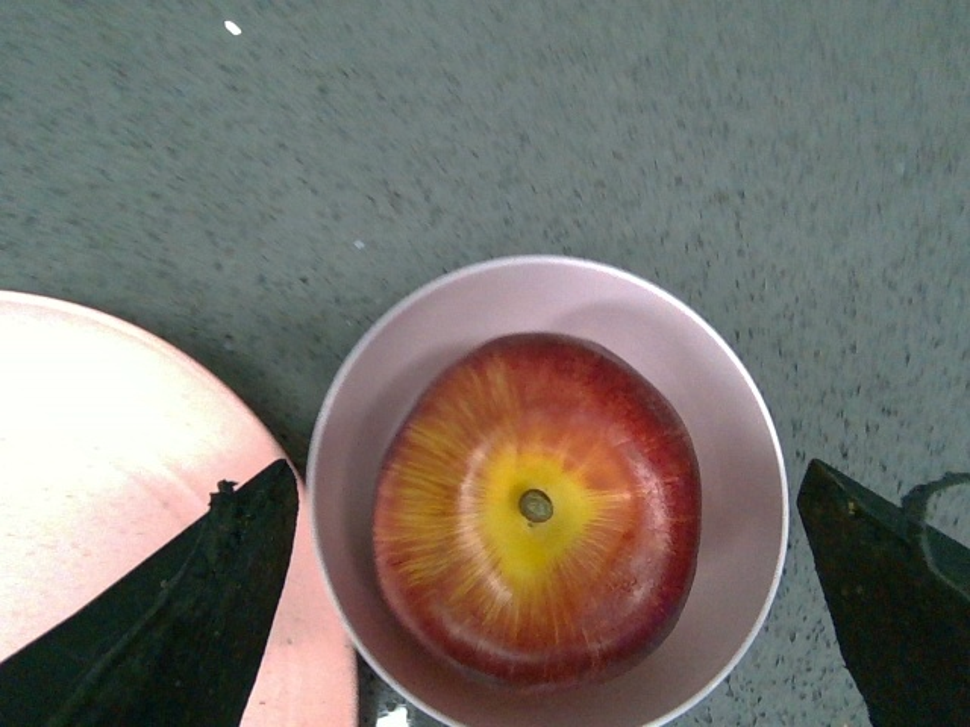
Input: I'm trying to figure out where the apple is compared to the tips of the gripper fingers. Can you give me x, y, z in inches? The axes follow the camera: x right, y down, z forward.
Output: (0.0, 0.3, 0.8)
